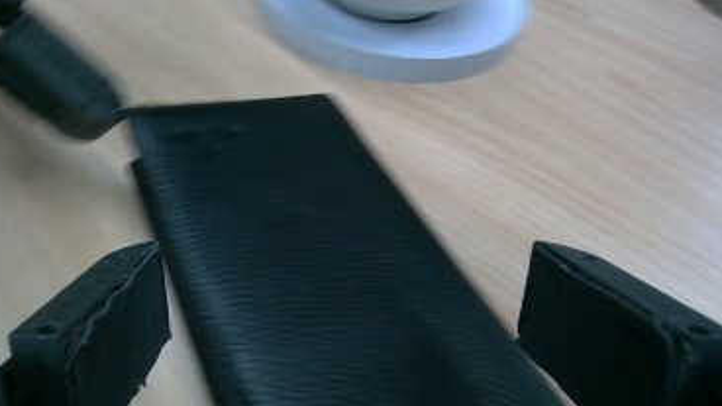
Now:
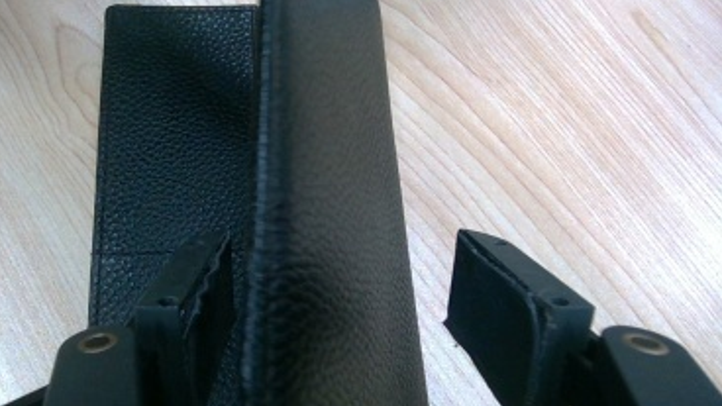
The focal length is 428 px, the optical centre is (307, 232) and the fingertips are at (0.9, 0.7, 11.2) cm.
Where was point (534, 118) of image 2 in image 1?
[574, 158]
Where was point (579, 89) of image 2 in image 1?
[598, 132]
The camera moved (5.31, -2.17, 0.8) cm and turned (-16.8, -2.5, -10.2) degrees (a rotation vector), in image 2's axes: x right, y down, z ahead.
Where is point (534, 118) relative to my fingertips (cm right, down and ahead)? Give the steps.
Same point in image 1: (574, 158)
Lens distortion: small
Corrected for the turn = (574, 158) rotated by (16.8, 2.5, 10.2) degrees = (647, 73)
Disparity in x = 647 - 534 = 113 px
Pixels from centre = 647 - 307 = 340 px
Depth = (focal length * move right - pixels from centre * move ahead) / disparity = (428 * 5.31 - 340 * 0.8) / 113 = (2272.68 - 272) / 113 = 2000.68 / 113 = 17.7 cm
Right of the camera = (x - centre x) * depth / focal length = (534 - 307) * 17.7 / 428 = 9.4 cm
Down from the camera = (y - centre y) * depth / focal length = (118 - 232) * 17.7 / 428 = -4.7 cm
Offset = (right, down, depth) - fingertips = (9.4, -4.7, 17.7) - (0.9, 0.7, 11.2) = (8.5, -5.4, 6.5) cm
If I closed now, would that point be between the fingertips? no
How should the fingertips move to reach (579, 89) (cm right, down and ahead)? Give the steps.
Same point in image 1: (598, 132)
Lens distortion: small
Corrected for the turn = (598, 132) rotated by (16.8, 2.5, 10.2) degrees = (686, 46)
Disparity in x = 686 - 579 = 107 px
Pixels from centre = 686 - 307 = 379 px
Depth = (focal length * move right - pixels from centre * move ahead) / disparity = (428 * 5.31 - 379 * 0.8) / 107 = (2272.68 - 303.2) / 107 = 1969.48 / 107 = 18.4 cm
Right of the camera: about 11.8 cm
Down from the camera: about -6.3 cm
Offset = (right, down, depth) - fingertips = (11.8, -6.3, 18.4) - (0.9, 0.7, 11.2) = (10.9, -7.0, 7.2) cm
If I closed now, would that point be between the fingertips? no
